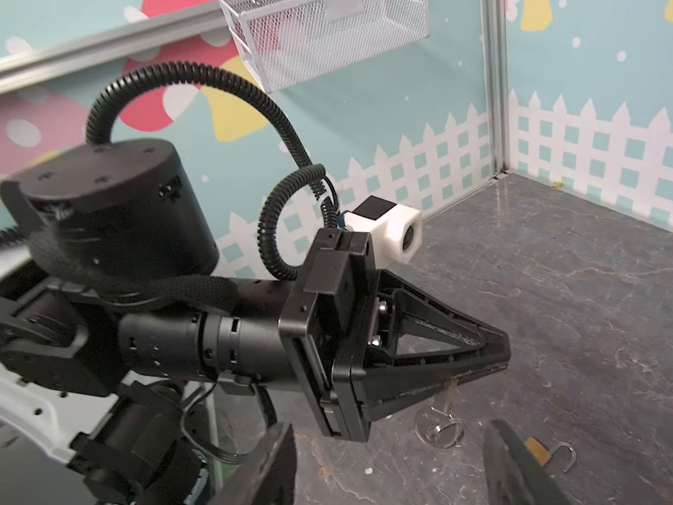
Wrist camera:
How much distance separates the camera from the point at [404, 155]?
Around 0.726m.
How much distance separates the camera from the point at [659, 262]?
Around 0.436m.
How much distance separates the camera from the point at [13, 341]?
Around 0.206m.
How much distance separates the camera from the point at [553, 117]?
Around 0.632m.
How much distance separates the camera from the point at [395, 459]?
Around 0.381m.
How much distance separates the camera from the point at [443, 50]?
Around 0.661m.
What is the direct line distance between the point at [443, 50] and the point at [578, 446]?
Around 0.654m.
